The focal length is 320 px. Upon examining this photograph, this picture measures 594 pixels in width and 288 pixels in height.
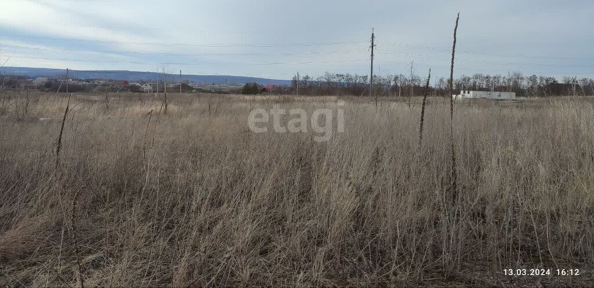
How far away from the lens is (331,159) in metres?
3.49

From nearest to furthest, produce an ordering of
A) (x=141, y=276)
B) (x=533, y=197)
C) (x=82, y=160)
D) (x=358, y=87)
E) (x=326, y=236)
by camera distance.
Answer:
(x=141, y=276) < (x=326, y=236) < (x=533, y=197) < (x=82, y=160) < (x=358, y=87)

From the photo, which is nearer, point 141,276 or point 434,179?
point 141,276

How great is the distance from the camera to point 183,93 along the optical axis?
128 feet

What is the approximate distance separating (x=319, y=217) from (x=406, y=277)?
86 cm

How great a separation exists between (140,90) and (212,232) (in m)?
51.2

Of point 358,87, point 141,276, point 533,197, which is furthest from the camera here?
point 358,87

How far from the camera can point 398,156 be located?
3.66 m

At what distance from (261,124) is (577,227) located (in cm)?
571

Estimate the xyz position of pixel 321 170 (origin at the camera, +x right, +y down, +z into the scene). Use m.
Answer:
(0.26, 0.28, 3.42)

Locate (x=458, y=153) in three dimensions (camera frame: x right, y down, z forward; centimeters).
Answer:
(199, 12, 397)

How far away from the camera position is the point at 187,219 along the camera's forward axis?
2.76m

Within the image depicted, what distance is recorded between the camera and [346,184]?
271cm

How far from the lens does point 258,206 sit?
2914 mm

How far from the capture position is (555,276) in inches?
79.0

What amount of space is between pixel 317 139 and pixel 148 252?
305 centimetres

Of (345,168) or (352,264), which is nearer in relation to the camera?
(352,264)

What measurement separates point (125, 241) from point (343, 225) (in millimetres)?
1524

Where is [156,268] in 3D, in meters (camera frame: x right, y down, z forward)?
(-0.90, 0.80, 2.06)

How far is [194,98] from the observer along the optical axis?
2495 cm

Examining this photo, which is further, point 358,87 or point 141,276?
point 358,87

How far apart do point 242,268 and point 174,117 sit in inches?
394

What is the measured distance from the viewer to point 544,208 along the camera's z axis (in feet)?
8.99
